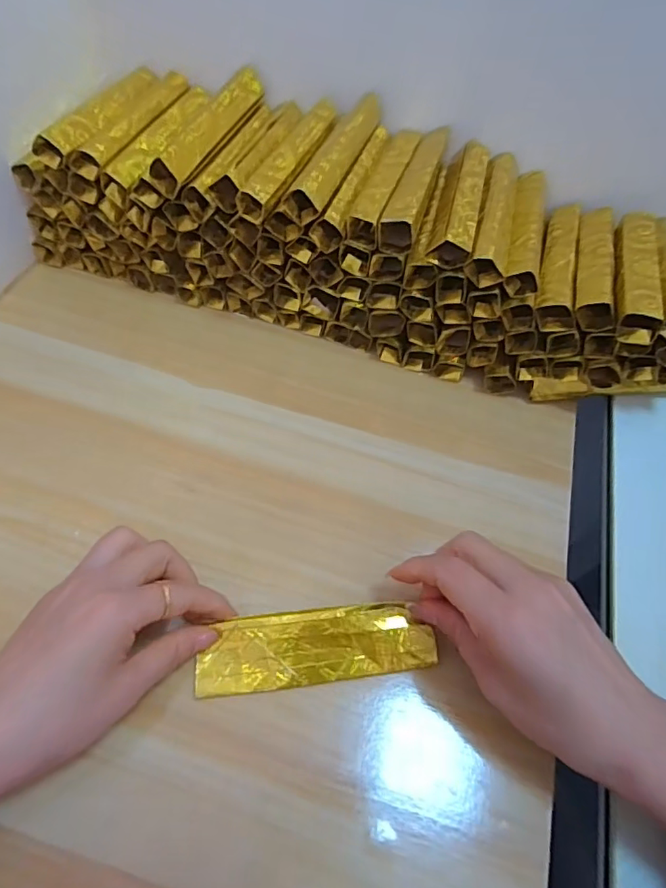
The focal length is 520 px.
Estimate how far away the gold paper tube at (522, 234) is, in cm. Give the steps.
Endpoints: (536, 171), (518, 297)
True span ≈ 9.2 cm
Span in the image = √((536 − 518)² + (297 − 171)²) = 127 px
Depth = focal length × true span ÷ span in the image = 520 × 9.2 ÷ 127 = 37.7 cm
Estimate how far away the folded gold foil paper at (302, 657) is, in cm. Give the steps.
Endpoints: (195, 663), (435, 635)
True span ≈ 13.0 cm
Span in the image = √((435 − 195)² + (663 − 635)²) = 242 px
Depth = focal length × true span ÷ span in the image = 520 × 13.0 ÷ 242 = 27.9 cm
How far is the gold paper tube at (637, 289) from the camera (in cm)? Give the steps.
Endpoints: (639, 213), (639, 347)
True span ≈ 9.4 cm
Span in the image = 347 − 213 = 134 px
Depth = focal length × true span ÷ span in the image = 520 × 9.4 ÷ 134 = 36.5 cm
